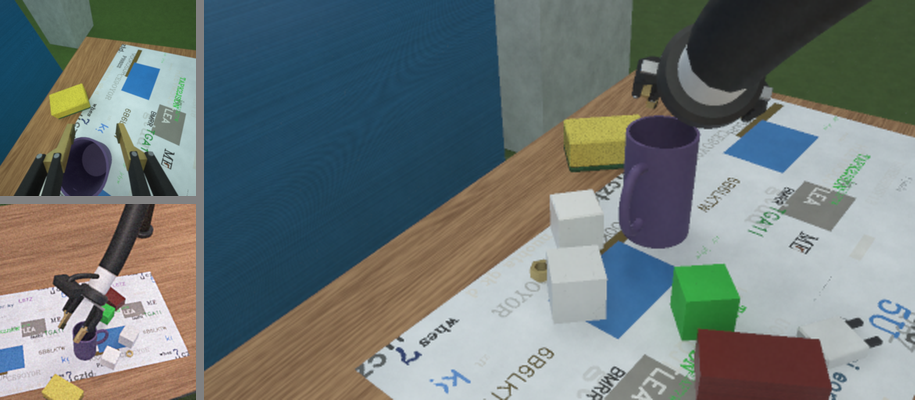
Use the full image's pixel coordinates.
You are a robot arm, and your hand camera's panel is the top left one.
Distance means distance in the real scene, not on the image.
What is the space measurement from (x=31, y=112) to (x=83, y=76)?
507mm

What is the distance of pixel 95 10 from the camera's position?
209.6 centimetres

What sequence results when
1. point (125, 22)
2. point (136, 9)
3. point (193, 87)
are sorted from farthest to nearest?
point (136, 9), point (125, 22), point (193, 87)

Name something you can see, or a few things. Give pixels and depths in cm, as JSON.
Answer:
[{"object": "mug", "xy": [86, 168], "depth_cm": 21.4}, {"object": "sponge", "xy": [69, 101], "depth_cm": 25.1}]

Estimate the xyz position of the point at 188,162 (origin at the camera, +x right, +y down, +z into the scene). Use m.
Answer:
(0.172, 0.124, 0.196)

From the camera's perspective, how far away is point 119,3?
6.819 ft

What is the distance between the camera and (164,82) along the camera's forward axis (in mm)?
276

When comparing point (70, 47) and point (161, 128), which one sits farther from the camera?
point (70, 47)

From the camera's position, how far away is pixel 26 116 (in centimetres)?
61.9

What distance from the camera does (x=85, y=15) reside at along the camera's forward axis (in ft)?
5.200

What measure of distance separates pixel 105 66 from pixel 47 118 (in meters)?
0.232

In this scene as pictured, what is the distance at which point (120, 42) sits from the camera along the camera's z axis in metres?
0.370

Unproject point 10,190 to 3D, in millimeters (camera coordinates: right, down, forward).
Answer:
(-189, 199, 222)

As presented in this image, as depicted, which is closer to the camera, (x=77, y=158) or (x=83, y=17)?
(x=77, y=158)

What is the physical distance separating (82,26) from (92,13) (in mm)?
768

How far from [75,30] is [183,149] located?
1732 millimetres

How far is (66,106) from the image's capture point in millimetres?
246

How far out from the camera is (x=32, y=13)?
140.3 cm
